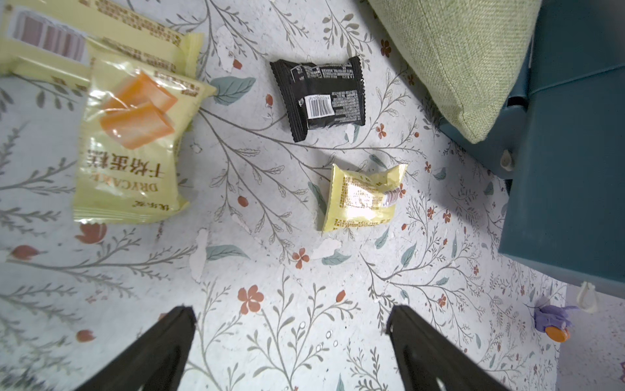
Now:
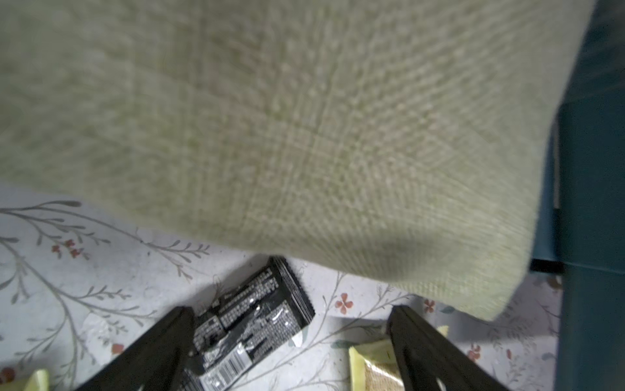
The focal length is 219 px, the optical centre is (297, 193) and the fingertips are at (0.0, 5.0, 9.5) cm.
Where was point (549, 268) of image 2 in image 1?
[520, 103]
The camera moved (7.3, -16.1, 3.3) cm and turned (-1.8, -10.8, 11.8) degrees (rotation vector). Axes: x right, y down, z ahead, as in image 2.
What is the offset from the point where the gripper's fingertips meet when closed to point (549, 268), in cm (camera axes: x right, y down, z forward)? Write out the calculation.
Same point in image 1: (520, 103)
Lens distortion: small
Without the rotation = (520, 103) rotated by (1.8, 10.8, -11.8) degrees = (598, 10)
Disparity in y = 10 − 268 = -258 px
Pixels from centre = 10 − 193 = -183 px
Depth = (focal length × move down − pixels from centre × move ahead) ÷ disparity = (219 × (-16.1) − (-183) × 3.3) ÷ (-258) = (-3525.9 − (-603.9)) ÷ (-258) = -2922 ÷ (-258) = 11.3 cm
Right of the camera ≈ 13.1 cm
Down from the camera ≈ 3.7 cm
From the fingertips = (right, down, depth) − fingertips = (13.1, 3.7, 11.3) − (0.0, 5.0, 9.5) = (13.1, -1.3, 1.8) cm
Would the fingertips close on that exact spot? no
